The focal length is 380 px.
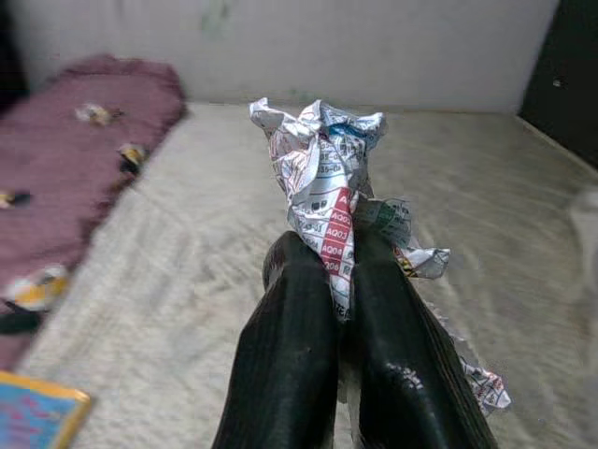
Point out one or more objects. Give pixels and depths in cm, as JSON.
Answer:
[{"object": "crumpled printed paper", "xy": [323, 177], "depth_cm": 8.9}]

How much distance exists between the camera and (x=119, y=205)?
0.827m

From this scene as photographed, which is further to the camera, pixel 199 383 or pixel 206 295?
pixel 206 295

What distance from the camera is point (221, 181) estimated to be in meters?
0.927

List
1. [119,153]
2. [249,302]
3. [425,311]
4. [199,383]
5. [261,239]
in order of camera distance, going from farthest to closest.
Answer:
[119,153] → [261,239] → [249,302] → [199,383] → [425,311]

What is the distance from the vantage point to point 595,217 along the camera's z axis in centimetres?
69.1

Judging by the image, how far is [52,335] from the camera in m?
0.546

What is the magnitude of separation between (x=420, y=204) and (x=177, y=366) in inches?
24.31

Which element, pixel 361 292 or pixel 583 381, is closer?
pixel 361 292

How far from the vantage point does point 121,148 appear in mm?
953

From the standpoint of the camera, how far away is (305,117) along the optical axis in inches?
3.87

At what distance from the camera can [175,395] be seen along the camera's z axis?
1.560 feet

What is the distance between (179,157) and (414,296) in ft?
3.385

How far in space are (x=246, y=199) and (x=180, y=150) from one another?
1.080 feet

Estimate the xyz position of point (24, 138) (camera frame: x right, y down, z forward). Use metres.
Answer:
(-0.724, -0.219, 1.009)

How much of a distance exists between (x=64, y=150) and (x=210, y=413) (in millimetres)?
823

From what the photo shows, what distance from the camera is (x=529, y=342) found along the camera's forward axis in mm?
561

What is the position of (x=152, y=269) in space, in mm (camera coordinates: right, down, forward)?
(-252, 85, 662)
